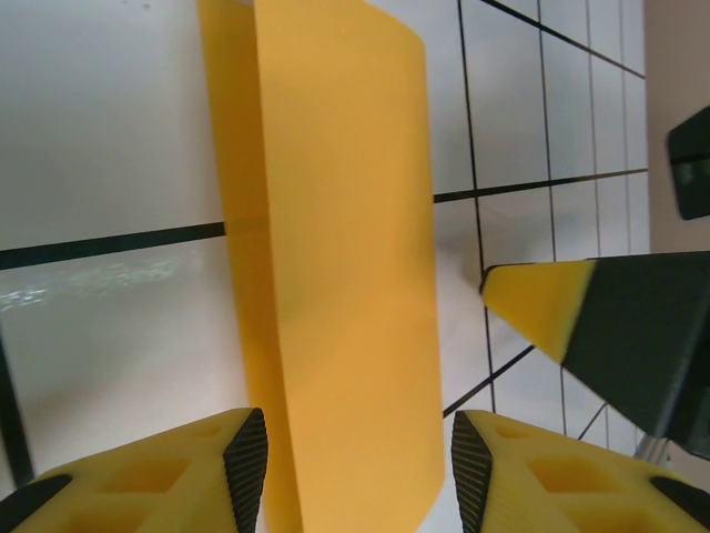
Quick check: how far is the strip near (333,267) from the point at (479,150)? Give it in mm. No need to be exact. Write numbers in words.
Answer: one hundred twenty-eight millimetres
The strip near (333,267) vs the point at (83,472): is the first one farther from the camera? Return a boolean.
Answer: true
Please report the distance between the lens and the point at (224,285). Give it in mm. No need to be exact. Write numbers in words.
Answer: one hundred twenty-six millimetres
